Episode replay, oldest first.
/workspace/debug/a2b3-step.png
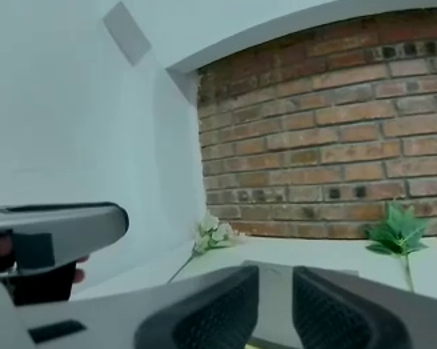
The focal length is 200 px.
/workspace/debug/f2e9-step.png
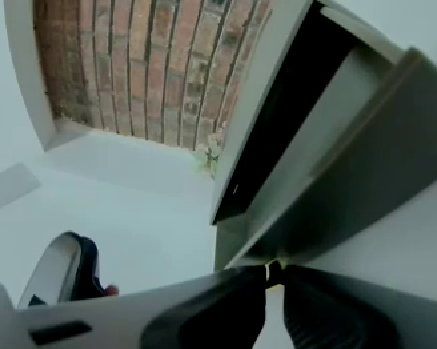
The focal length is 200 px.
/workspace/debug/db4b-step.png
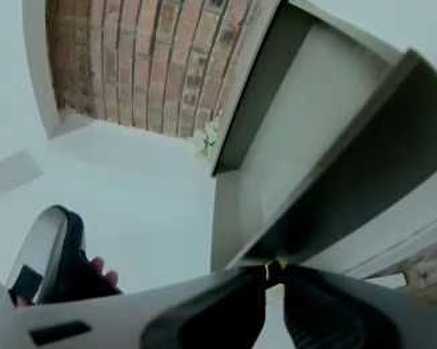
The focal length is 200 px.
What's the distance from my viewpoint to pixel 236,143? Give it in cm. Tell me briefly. The camera sees pixel 236,143 at a depth of 25.3cm.
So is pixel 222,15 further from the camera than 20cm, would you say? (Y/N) Y
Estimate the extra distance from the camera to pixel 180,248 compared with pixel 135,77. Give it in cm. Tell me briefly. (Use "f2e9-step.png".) Pixel 180,248 sits deeper in the scene than pixel 135,77, by 12.3cm.
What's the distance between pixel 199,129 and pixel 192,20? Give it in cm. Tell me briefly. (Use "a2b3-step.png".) Straight-line distance, pixel 199,129 to pixel 192,20: 42.5cm.
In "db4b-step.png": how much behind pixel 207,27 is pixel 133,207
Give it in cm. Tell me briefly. The additional distance from the camera to pixel 133,207, beyond pixel 207,27, is 25.9cm.
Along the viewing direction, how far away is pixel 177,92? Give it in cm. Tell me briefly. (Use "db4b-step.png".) The distance between the lens and pixel 177,92 is 66.8cm.
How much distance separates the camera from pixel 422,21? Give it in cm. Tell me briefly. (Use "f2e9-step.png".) The distance from the camera to pixel 422,21 is 4.8cm.
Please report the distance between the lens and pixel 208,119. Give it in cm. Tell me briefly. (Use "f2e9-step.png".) Seen from the camera, pixel 208,119 lies at a depth of 65.2cm.
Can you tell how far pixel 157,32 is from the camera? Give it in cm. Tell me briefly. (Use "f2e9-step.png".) The camera sees pixel 157,32 at a depth of 46.6cm.
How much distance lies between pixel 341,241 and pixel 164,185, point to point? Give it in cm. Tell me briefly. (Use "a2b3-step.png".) From pixel 341,241 to pixel 164,185 it is 60.6cm.
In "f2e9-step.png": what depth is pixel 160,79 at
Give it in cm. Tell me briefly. Along the camera's viewing axis, pixel 160,79 is 56.7cm out.
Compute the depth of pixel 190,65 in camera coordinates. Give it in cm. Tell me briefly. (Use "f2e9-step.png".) Relative to the camera, pixel 190,65 sits at a depth of 52.3cm.
